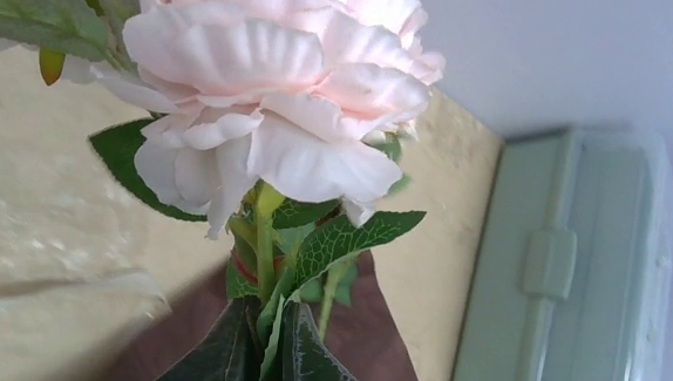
(1) Distance of the spot at pixel (246, 77) from the lens?
Solution: 9.6 centimeters.
(2) Which is closer: the spot at pixel (40, 298), the spot at pixel (639, 131)?
Solution: The spot at pixel (40, 298).
(3) Where along the depth axis is the spot at pixel (165, 306), counting from the camera?
Solution: 35.0 centimeters.
